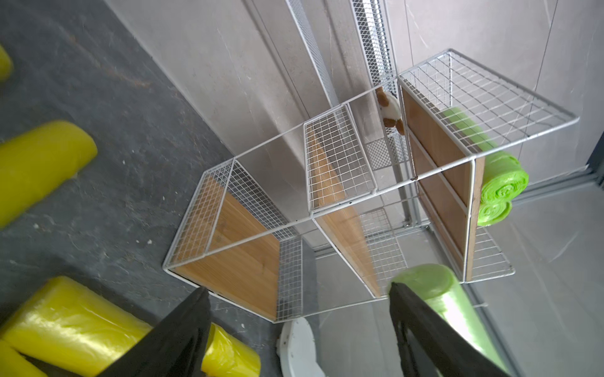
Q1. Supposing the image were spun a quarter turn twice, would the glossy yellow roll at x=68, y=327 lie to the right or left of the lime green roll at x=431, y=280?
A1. right

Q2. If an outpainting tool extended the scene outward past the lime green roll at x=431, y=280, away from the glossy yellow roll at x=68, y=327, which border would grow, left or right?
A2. right

